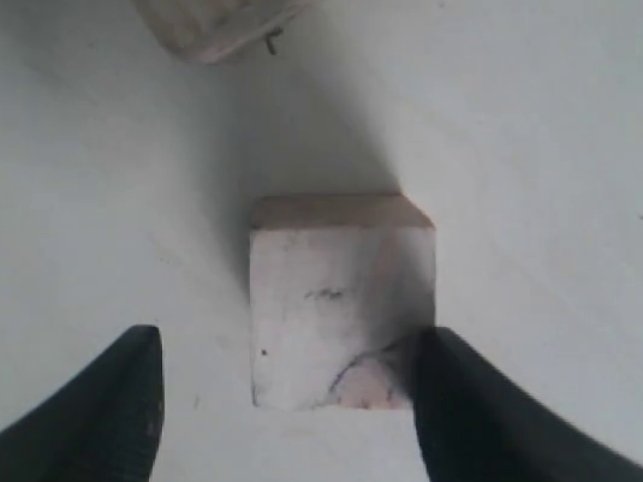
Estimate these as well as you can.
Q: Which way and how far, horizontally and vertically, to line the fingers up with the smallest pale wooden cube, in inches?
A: 0.5 to the right, 0.5 up
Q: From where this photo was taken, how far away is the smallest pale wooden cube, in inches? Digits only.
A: 4.7
